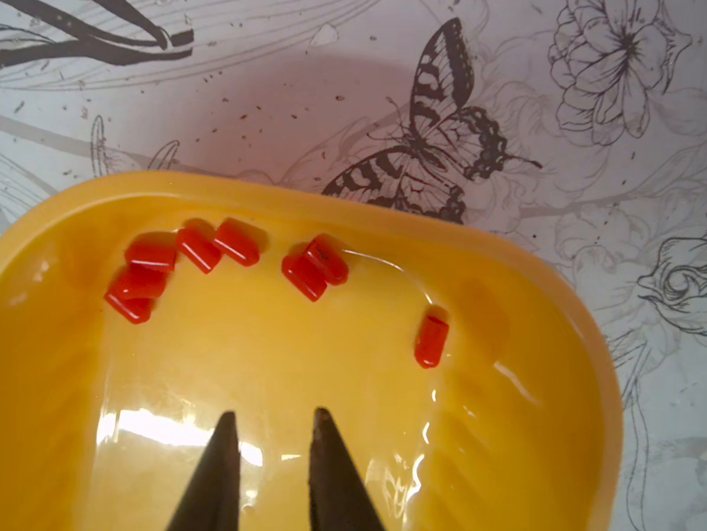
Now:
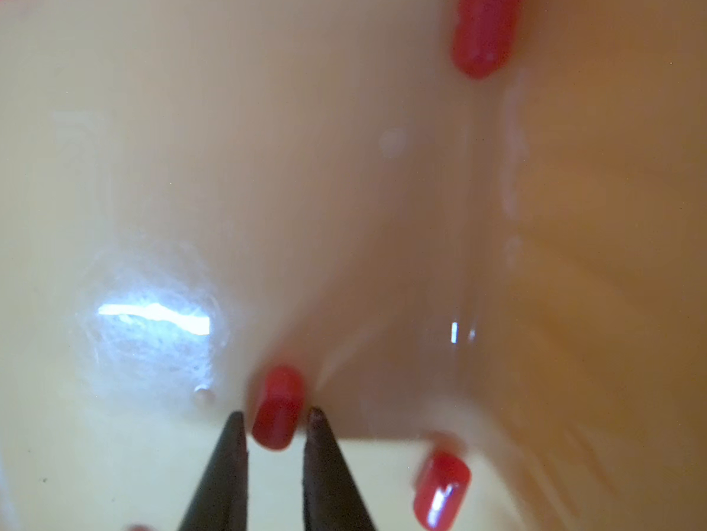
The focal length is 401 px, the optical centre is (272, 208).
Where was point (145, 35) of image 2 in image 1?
[271, 308]
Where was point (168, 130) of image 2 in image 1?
[269, 354]
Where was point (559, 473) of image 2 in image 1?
out of view
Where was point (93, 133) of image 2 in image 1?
[227, 346]
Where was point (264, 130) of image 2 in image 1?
[319, 367]
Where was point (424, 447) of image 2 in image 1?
out of view
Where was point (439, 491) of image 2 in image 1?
out of view
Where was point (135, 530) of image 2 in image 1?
out of view
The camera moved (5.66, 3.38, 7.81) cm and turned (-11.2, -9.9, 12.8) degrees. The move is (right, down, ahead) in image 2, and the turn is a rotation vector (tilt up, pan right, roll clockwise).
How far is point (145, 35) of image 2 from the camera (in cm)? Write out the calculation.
Match in image 1: (271, 308)
Lens distortion: small, but non-square pixels can throw off triangulation
Depth ≈ 7.9 cm
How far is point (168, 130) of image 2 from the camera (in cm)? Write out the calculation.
Match in image 1: (269, 354)
Lens distortion: small, but non-square pixels can throw off triangulation
Depth ≈ 8.4 cm
